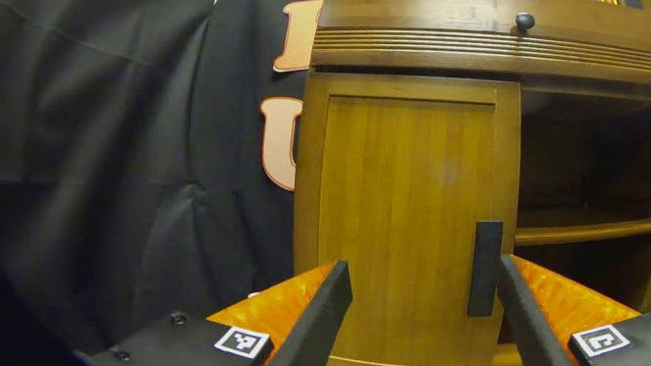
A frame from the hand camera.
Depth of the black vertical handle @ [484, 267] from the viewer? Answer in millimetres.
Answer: I'd say 332 millimetres.
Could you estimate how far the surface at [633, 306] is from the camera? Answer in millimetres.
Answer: 320 millimetres from the camera.
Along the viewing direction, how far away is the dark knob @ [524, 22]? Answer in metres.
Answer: Its depth is about 0.294 metres.
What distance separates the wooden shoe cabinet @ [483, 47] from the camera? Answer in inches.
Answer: Its depth is about 13.2 inches.
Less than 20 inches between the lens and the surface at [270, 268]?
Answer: no
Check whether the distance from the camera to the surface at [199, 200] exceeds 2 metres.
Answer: no
